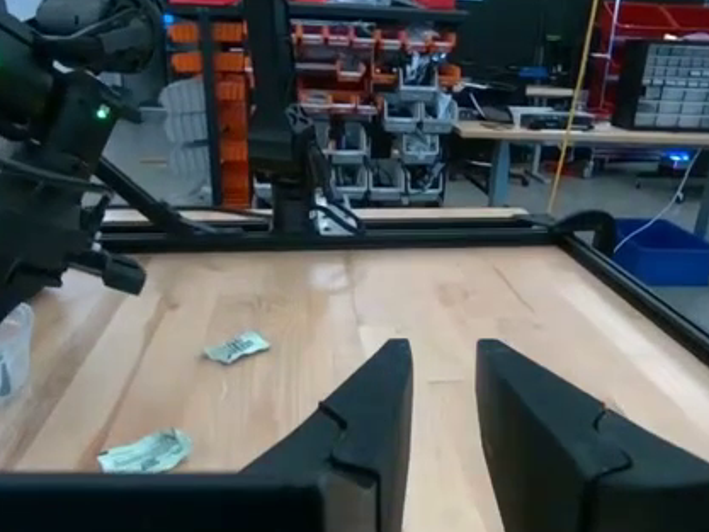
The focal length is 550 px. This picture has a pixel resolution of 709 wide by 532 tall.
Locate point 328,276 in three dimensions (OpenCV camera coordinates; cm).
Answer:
(-2.8, 1.2, 64.5)

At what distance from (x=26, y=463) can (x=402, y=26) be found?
2119 millimetres

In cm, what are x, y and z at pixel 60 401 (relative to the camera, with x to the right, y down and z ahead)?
(-21.8, 10.1, 42.0)

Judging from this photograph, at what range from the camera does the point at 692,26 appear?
3.240 metres

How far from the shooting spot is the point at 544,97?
340.4 centimetres

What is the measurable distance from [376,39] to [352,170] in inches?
20.35

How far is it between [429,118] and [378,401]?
87.43 inches

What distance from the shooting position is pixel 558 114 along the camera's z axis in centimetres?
239.5

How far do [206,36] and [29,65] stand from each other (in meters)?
2.194

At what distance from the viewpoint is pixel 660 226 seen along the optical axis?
2.790 metres

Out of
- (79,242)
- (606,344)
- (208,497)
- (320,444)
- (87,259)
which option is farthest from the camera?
(606,344)

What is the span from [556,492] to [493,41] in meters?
4.584

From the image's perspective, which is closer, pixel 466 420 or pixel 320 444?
pixel 320 444

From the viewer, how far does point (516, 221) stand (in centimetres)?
79.7

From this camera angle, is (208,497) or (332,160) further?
(332,160)

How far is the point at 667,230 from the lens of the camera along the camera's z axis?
9.089 ft

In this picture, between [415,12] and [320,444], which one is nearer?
[320,444]

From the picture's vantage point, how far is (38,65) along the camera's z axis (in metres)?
0.367

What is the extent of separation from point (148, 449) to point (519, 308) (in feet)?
1.234

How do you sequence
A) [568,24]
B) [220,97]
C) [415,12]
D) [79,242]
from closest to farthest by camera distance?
1. [79,242]
2. [415,12]
3. [220,97]
4. [568,24]

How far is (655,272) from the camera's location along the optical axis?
8.578 ft

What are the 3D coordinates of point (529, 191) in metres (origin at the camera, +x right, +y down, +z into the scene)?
(1.237, -0.526, 3.809)

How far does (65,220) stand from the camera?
14.94 inches
